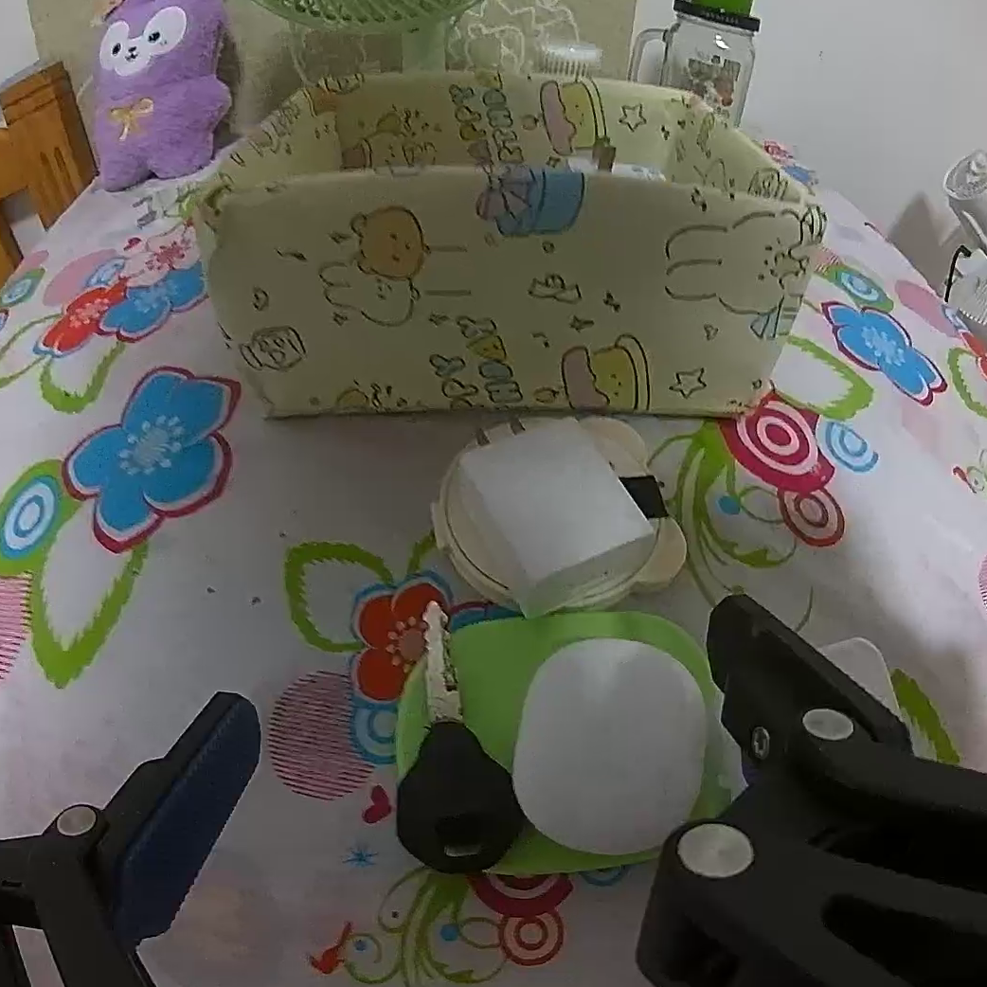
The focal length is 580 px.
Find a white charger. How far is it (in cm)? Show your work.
Location: (557, 514)
Endpoints: (508, 437), (596, 583)
Size in the image = √((596 - 508)² + (583 - 437)²) = 170 px
Real size ≈ 4.9 cm
Depth = focal length × real size / size in the image = 580 × 4.9 / 170 = 16.7 cm
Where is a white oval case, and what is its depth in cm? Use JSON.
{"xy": [609, 751], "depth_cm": 13.0}
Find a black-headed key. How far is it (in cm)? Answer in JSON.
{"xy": [455, 770], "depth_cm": 13.8}
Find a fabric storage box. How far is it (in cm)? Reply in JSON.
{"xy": [510, 287], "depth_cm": 16.4}
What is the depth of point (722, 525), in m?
0.197
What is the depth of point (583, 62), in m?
0.376
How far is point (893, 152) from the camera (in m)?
0.509
